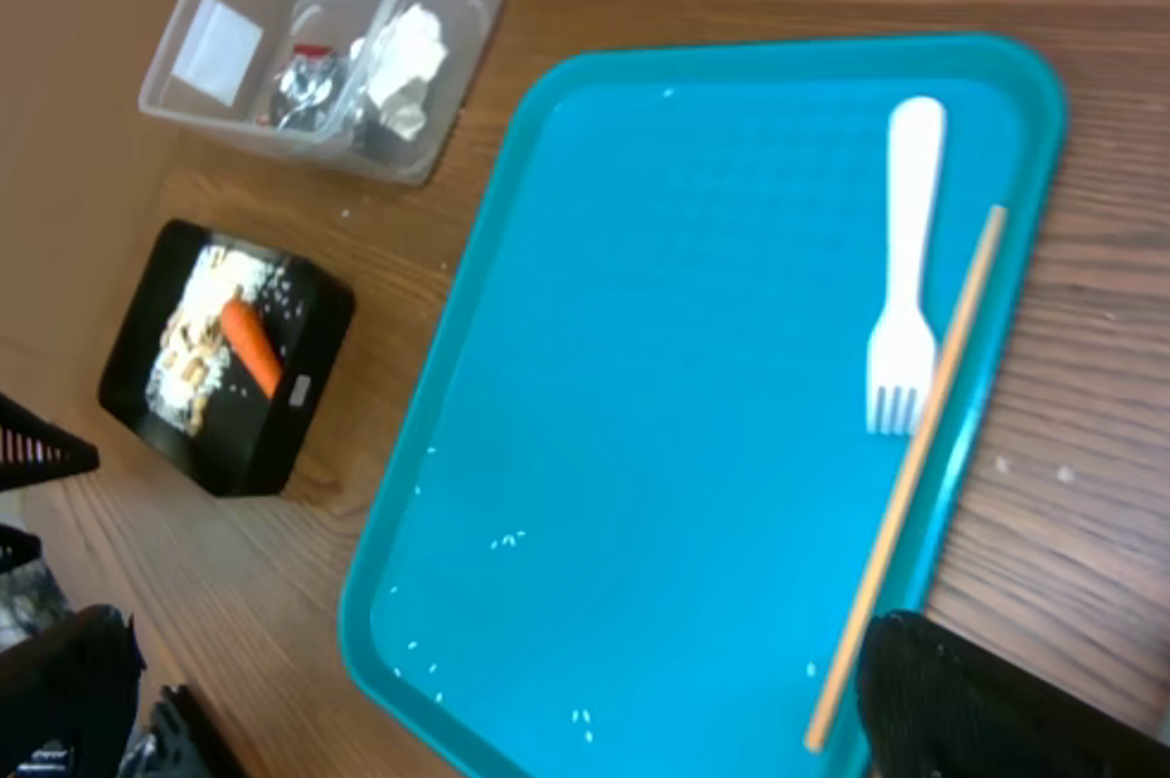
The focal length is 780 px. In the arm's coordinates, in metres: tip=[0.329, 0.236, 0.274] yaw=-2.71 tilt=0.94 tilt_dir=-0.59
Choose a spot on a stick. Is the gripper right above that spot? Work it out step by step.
Stick: at (958, 337)
Going straight down, the gripper lands at: (904, 639)
Gap right in the picture ≈ 0.040 m
Gap up in the picture ≈ 0.119 m
Picture right, in the arm's axes = (cos(yaw), sin(yaw)) = (cos(-2.71), sin(-2.71)) = (-0.908, -0.418)
Picture up, in the arm's axes = (-sin(yaw), cos(yaw)) = (0.418, -0.908)
Move = gap right × picture right + gap up × picture up = 0.040 × (-0.908, -0.418) + 0.119 × (0.418, -0.908) = (0.013, -0.125) m
New position = tip + move = (0.329, 0.236) + (0.013, -0.125) = (0.342, 0.111) m
Distance to move = √(0.013² + (-0.125)²) = 0.126 m
Lined up (within 0.02 m)? 0.126 ≥ 0.02, so no
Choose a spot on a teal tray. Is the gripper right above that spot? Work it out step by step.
Teal tray: at (624, 523)
Going straight down, the gripper lands at: (904, 639)
Gap right in the picture ≈ -0.123 m
Gap up in the picture ≈ 0.056 m
Picture right, in the arm's axes = (cos(yaw), sin(yaw)) = (cos(-2.71), sin(-2.71)) = (-0.908, -0.418)
Picture up, in the arm's axes = (-sin(yaw), cos(yaw)) = (0.418, -0.908)
Move = gap right × picture right + gap up × picture up = -0.123 × (-0.908, -0.418) + 0.056 × (0.418, -0.908) = (0.135, 0.001) m
New position = tip + move = (0.329, 0.236) + (0.135, 0.001) = (0.464, 0.237) m
Distance to move = √(0.135² + 0.001²) = 0.135 m
Lined up (within 0.02 m)? 0.135 ≥ 0.02, so no
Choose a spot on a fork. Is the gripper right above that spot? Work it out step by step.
Fork: at (903, 349)
Going straight down, the gripper lands at: (904, 639)
Gap right in the picture ≈ 0.019 m
Gap up in the picture ≈ 0.118 m
Picture right, in the arm's axes = (cos(yaw), sin(yaw)) = (cos(-2.71), sin(-2.71)) = (-0.908, -0.418)
Picture up, in the arm's axes = (-sin(yaw), cos(yaw)) = (0.418, -0.908)
Move = gap right × picture right + gap up × picture up = 0.019 × (-0.908, -0.418) + 0.118 × (0.418, -0.908) = (0.032, -0.115) m
New position = tip + move = (0.329, 0.236) + (0.032, -0.115) = (0.361, 0.121) m
Distance to move = √(0.032² + (-0.115)²) = 0.119 m
Lined up (within 0.02 m)? 0.119 ≥ 0.02, so no
